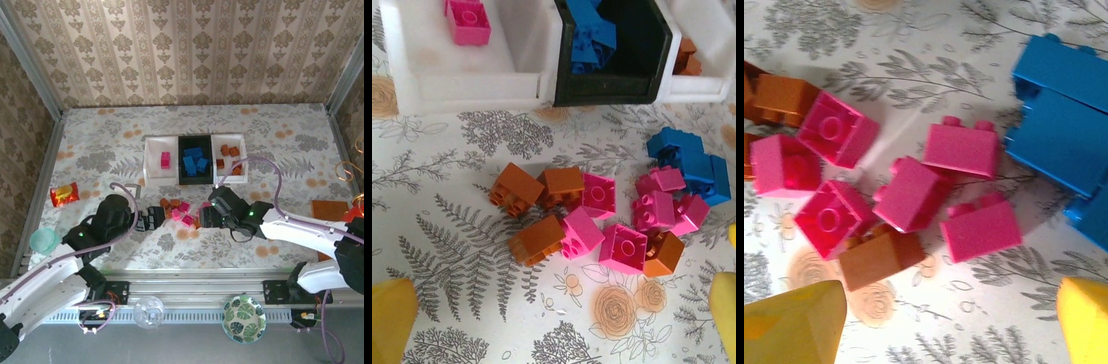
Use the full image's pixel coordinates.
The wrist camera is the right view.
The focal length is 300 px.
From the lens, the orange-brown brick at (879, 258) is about 139 millimeters away.
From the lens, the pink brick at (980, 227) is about 125 millimeters away.
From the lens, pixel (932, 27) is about 175 millimeters away.
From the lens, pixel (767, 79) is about 172 millimeters away.
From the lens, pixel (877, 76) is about 185 millimeters away.
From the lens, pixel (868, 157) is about 182 millimeters away.
